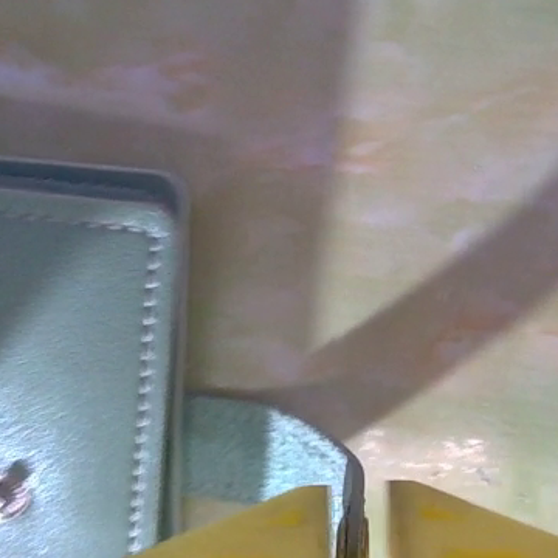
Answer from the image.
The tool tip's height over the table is 23 mm.
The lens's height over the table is 105 mm.
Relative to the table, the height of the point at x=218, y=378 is 0 mm.
